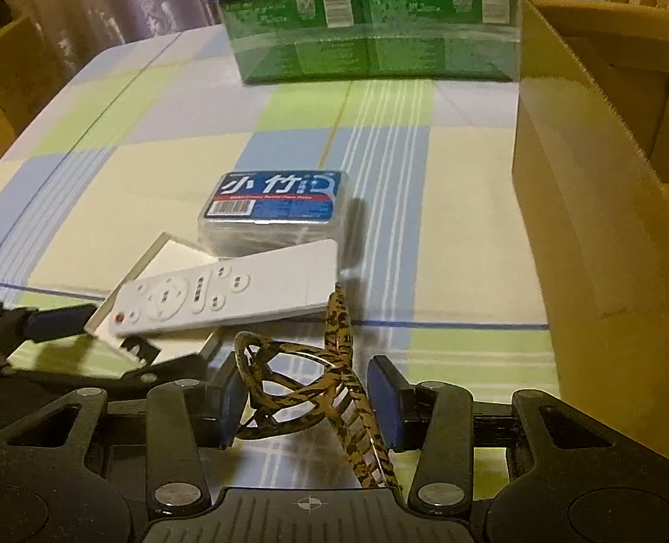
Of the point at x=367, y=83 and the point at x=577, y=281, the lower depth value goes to the point at x=577, y=281.
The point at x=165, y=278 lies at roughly twenty-five centimetres from the camera.
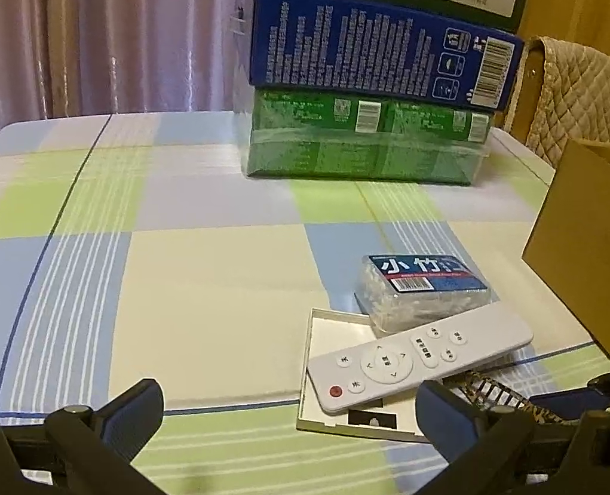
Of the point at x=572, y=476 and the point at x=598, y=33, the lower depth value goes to the point at x=572, y=476.
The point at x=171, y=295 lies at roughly twenty-nine centimetres from the camera.
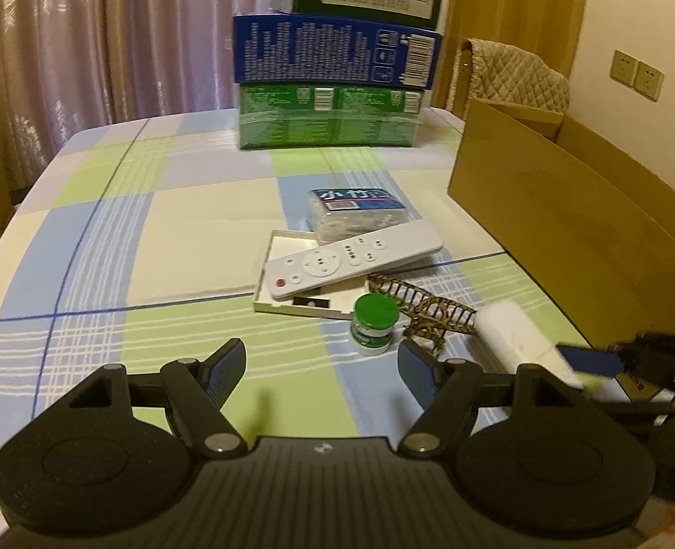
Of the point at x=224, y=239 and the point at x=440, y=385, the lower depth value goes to the point at x=440, y=385.
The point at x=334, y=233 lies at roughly twenty-nine centimetres from the camera.
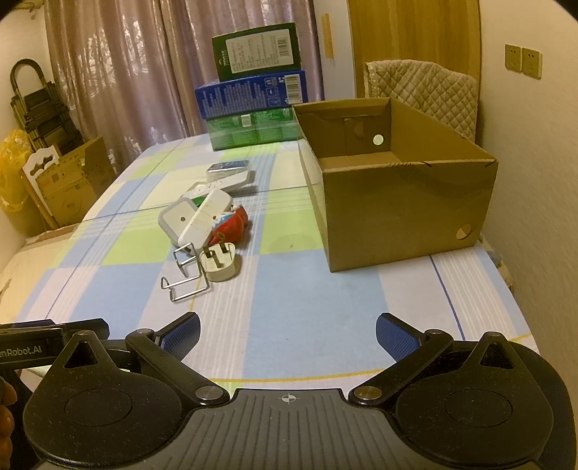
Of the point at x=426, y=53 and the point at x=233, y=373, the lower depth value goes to the point at x=233, y=373.
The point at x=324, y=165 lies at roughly fifty-three centimetres from the camera.
